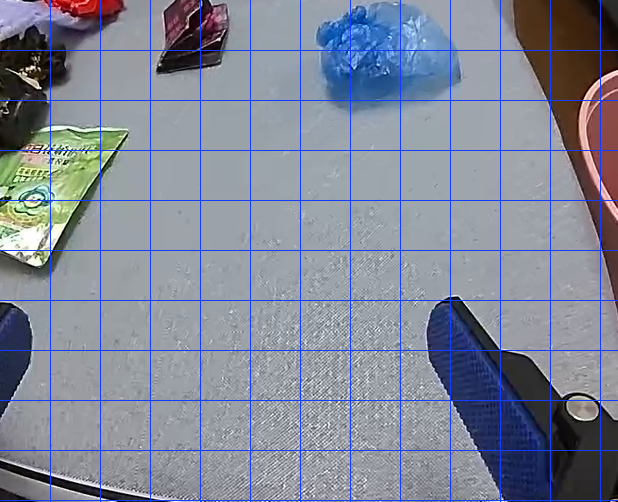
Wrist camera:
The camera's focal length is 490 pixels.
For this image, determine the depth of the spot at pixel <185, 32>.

Around 34.6 centimeters

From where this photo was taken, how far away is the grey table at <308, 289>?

Around 23.8 centimeters

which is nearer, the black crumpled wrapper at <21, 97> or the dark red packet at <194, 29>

The black crumpled wrapper

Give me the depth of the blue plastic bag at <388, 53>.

Around 29.4 centimeters

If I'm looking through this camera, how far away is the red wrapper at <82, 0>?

Around 36.6 centimeters

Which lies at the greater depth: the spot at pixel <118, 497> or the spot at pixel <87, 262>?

The spot at pixel <87, 262>

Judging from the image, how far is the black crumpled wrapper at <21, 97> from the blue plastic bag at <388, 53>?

Around 25.9 centimeters

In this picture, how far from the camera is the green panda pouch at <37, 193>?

Around 26.5 centimeters

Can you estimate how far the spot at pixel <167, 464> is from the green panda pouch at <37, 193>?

Around 18.1 centimeters

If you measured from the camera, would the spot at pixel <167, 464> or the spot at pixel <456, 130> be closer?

The spot at pixel <167, 464>

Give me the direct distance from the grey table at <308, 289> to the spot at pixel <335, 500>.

Around 10.1 centimeters

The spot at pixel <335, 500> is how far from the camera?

Around 18.2 centimeters

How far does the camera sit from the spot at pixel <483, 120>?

Around 29.1 centimeters

